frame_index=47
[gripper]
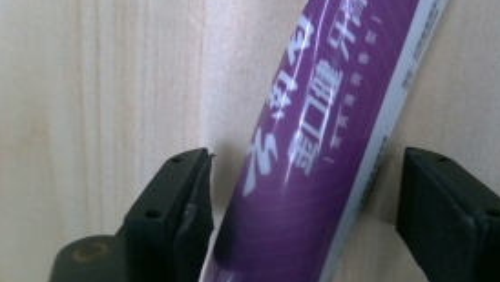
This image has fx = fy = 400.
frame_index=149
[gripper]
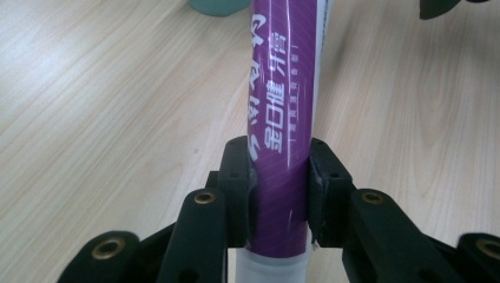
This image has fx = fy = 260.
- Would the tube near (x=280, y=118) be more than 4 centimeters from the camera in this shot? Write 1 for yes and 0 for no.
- 1
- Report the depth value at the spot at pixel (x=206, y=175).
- 18.7 centimeters
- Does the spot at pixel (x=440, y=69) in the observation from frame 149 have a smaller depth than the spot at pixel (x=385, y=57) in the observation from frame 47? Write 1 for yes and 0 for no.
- 0
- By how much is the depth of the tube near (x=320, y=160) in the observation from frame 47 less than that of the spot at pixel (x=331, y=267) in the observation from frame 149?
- 7.4 centimeters
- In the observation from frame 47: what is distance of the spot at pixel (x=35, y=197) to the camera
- 13.1 centimeters
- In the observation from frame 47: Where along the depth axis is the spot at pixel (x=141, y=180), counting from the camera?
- 12.5 centimeters
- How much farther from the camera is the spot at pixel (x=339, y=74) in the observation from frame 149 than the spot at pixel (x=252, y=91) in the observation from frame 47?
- 11.8 centimeters
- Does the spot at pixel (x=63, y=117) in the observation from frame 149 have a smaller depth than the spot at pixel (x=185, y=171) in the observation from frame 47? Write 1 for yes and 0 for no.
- 0
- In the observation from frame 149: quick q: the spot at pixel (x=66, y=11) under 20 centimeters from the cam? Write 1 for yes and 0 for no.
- 0
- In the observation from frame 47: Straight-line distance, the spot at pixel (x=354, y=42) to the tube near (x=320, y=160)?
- 2.7 centimeters
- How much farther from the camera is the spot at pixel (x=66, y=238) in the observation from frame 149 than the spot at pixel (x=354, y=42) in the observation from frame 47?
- 7.8 centimeters
